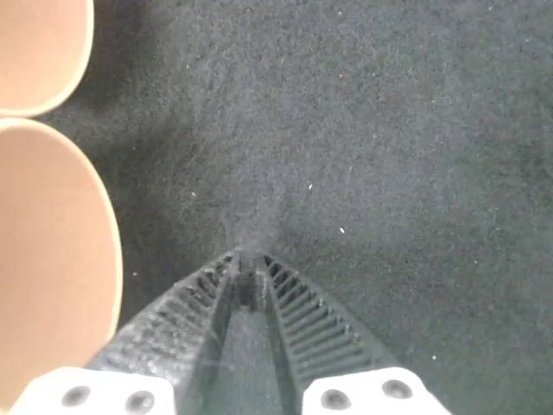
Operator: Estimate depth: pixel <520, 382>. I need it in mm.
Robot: 152 mm or so.
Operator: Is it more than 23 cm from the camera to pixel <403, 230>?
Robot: no
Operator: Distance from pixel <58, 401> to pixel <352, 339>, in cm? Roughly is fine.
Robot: Just about 6 cm.
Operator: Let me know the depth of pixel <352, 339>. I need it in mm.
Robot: Approximately 95 mm.
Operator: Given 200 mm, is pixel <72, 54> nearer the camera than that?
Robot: yes
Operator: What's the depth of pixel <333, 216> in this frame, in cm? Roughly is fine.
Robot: Around 15 cm.
